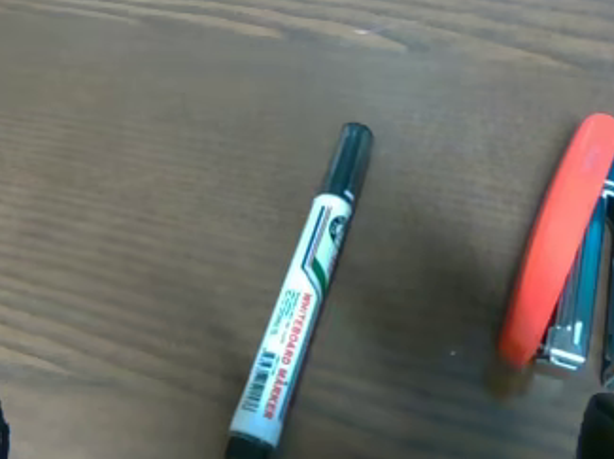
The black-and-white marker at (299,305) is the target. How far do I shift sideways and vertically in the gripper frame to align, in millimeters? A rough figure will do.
right: 6 and down: 50

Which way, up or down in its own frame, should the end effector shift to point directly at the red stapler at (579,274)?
down

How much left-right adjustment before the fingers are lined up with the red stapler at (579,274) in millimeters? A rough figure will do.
right: 100

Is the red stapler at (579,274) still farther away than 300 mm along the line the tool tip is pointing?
No.

